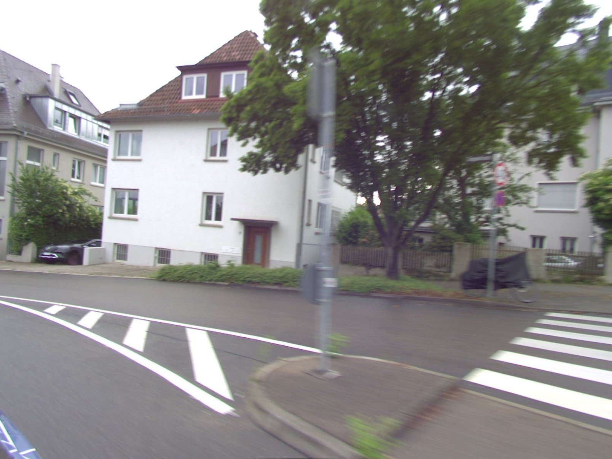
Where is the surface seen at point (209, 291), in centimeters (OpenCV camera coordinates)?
(-286, 180, 1131)

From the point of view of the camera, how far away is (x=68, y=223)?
21323mm

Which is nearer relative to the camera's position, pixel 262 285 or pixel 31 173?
pixel 262 285

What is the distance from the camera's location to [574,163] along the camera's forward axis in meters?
11.1

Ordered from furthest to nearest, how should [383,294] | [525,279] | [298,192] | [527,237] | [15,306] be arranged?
[527,237] > [298,192] > [383,294] > [525,279] > [15,306]

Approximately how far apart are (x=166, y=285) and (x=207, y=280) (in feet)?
6.17

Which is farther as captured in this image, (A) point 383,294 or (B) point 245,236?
(B) point 245,236

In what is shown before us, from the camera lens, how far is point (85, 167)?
27266mm

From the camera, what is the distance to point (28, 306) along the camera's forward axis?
26.2ft

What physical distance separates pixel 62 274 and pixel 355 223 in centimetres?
1357

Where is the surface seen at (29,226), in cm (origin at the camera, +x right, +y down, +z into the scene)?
(-1459, -16, 1989)

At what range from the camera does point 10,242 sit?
20.2 metres

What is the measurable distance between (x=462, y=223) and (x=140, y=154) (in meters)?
17.5

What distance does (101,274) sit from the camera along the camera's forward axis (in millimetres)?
16708

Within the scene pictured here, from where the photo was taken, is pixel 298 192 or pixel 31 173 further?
pixel 31 173

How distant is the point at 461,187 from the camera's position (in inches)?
665

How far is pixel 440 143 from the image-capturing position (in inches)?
419

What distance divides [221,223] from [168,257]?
11.1ft

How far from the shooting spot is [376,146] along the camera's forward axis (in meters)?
10.4

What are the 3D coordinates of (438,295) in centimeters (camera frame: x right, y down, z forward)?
(346, 168, 1006)

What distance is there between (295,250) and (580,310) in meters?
10.5

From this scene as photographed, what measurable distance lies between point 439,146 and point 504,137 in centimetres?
402

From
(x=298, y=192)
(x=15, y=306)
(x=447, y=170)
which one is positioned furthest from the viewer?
(x=298, y=192)
